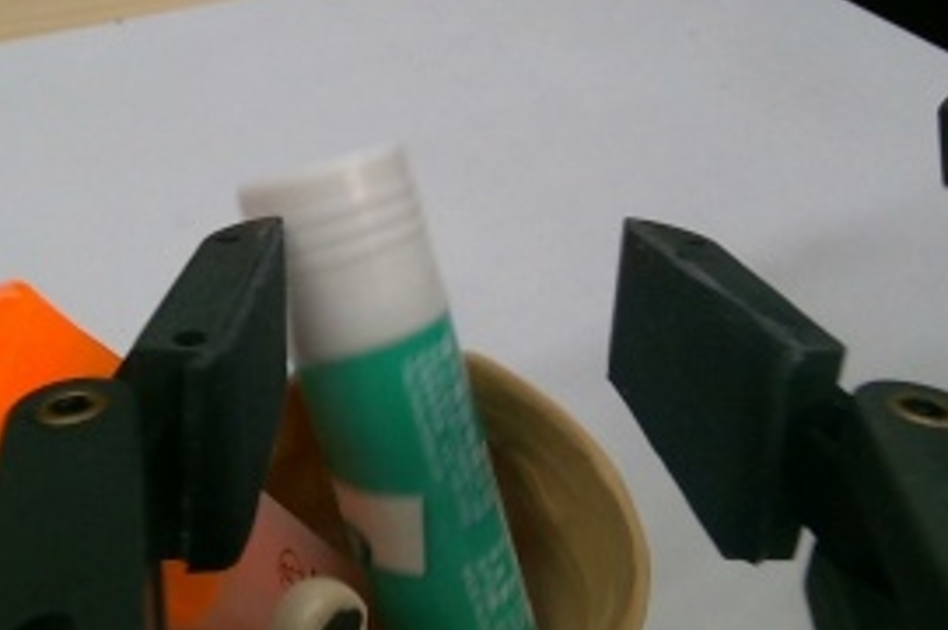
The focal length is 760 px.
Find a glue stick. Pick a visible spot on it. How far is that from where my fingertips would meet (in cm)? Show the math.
Where the fingertips would meet: at (466, 286), depth ~ 11.2 cm
Glue stick: at (379, 369), depth ~ 9.7 cm
Forward = object depth - fingertip depth = 9.7 - 11.2 = -1.5 cm
Right of the fingertips ~ -1.2 cm
Down from the fingertips ~ 1.0 cm
Total distance = sqrt(forward**2 + right**2 + down**2) = sqrt((-1.5)**2 + (-1.2)**2 + 1.0**2) = 2.2 cm
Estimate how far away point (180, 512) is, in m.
0.073
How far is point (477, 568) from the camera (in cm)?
10.3
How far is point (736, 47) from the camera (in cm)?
39.5
